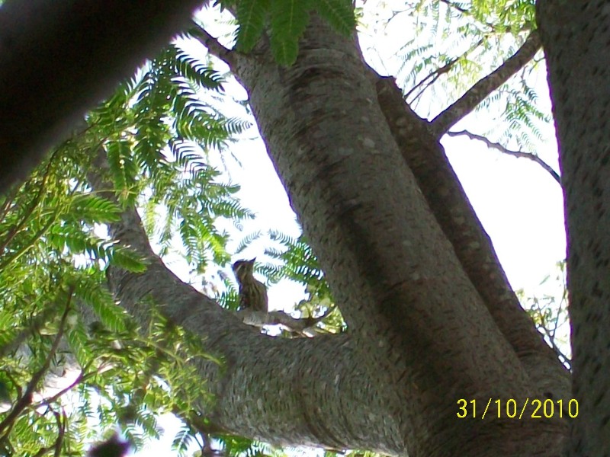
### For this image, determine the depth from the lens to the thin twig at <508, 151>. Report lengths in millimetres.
3771 mm.

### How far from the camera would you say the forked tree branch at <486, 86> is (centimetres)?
318.8 cm.

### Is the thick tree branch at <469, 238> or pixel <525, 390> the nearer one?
Pixel <525, 390>.

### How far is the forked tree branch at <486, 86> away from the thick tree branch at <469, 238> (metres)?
0.602 m.

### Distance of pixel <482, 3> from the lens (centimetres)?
390.2 cm.

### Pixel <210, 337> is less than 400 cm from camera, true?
Yes.

